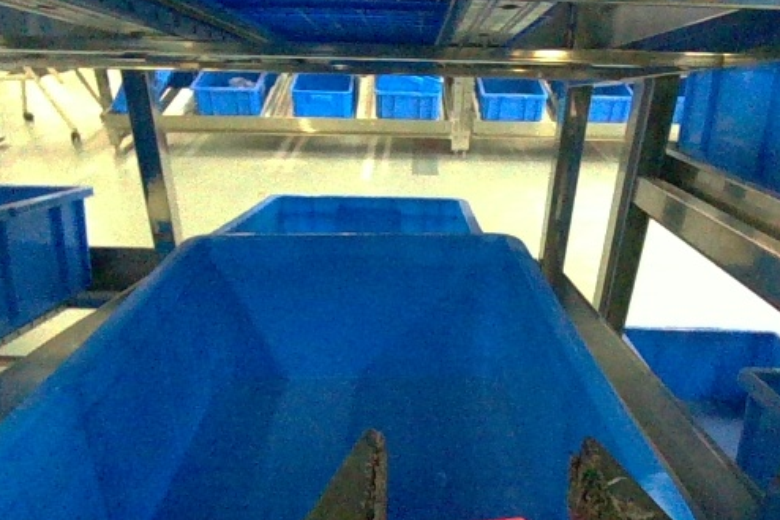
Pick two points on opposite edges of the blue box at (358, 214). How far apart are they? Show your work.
True span ≈ 33.4 cm
Endpoints: (243, 214), (472, 214)
Span in pixels = 472 - 243 = 229 px
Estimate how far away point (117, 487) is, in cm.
41.4
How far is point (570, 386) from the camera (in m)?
0.399
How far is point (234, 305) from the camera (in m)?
0.655
